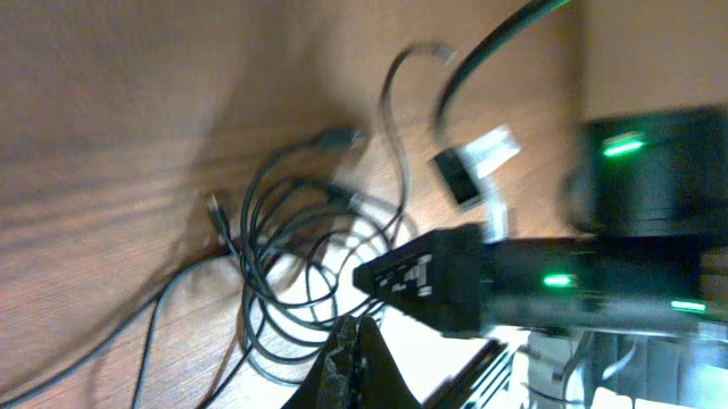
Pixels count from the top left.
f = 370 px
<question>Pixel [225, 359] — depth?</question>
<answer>9.9 in</answer>
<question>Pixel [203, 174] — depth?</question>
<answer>8.9 in</answer>
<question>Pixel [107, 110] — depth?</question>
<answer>7.5 in</answer>
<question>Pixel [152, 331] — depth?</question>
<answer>8.5 in</answer>
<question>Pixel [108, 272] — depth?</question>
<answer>7.8 in</answer>
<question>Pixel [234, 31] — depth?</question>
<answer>9.0 in</answer>
